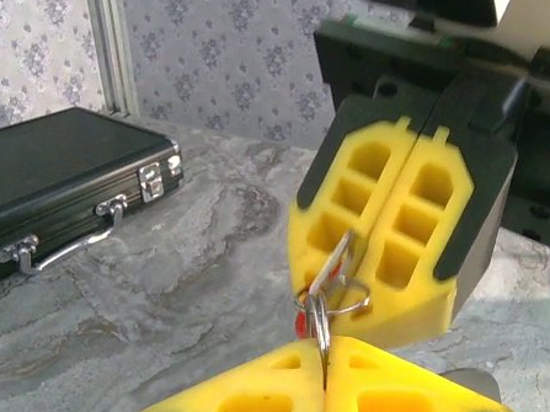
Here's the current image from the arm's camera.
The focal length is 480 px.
Need depth of the surface at [197, 373] from the camera. [cm] Roughly is fine. Approximately 36cm.
Determine whether the surface at [382, 75] is positioned at a distance of less than 7.8cm from the camera. No.
How far does the camera sit from the surface at [175, 112]? [cm] Roughly is fine. Approximately 88cm.
If I drew a straight line from the surface at [282, 327] to the surface at [454, 90], how long would it be? [cm] Roughly is fine. Approximately 30cm.
